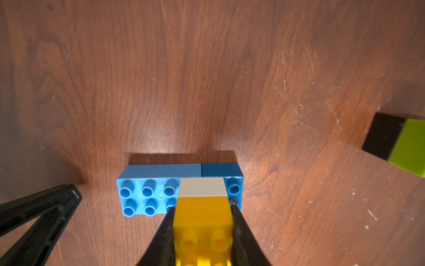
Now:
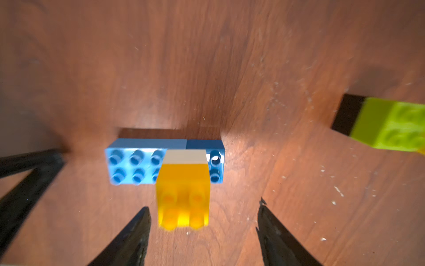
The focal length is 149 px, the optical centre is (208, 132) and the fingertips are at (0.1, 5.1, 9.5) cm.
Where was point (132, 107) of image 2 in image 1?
[149, 137]
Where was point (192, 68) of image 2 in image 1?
[212, 95]
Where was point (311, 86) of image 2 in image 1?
[339, 106]
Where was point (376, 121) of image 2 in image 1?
[420, 147]
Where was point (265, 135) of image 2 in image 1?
[290, 160]
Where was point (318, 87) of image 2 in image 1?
[347, 107]
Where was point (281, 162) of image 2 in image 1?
[307, 186]
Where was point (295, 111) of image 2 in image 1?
[322, 133]
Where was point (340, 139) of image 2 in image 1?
[372, 161]
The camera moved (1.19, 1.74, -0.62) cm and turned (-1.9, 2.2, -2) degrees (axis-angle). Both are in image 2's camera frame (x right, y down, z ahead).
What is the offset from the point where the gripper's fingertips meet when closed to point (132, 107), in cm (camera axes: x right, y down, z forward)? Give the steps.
Match in image 1: (149, 137)
Lens distortion: small, but non-square pixels can throw off triangulation
Depth by eye ≈ 12.3 cm
Right of the camera ≈ -6.3 cm
Down from the camera ≈ -1.9 cm
Offset = (right, down, depth) − fingertips = (-6.3, -1.9, 12.3) − (0.1, 5.1, 9.5) = (-6.4, -7.0, 2.8) cm
Would closing now pinch that exact spot? no
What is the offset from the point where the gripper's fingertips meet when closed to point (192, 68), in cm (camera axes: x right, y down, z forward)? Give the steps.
Match in image 1: (212, 95)
Lens distortion: small, but non-square pixels can throw off triangulation
Depth by eye ≈ 11.7 cm
Right of the camera ≈ -1.2 cm
Down from the camera ≈ -4.7 cm
Offset = (right, down, depth) − fingertips = (-1.2, -4.7, 11.7) − (0.1, 5.1, 9.5) = (-1.3, -9.8, 2.2) cm
Would closing now pinch that exact spot? no
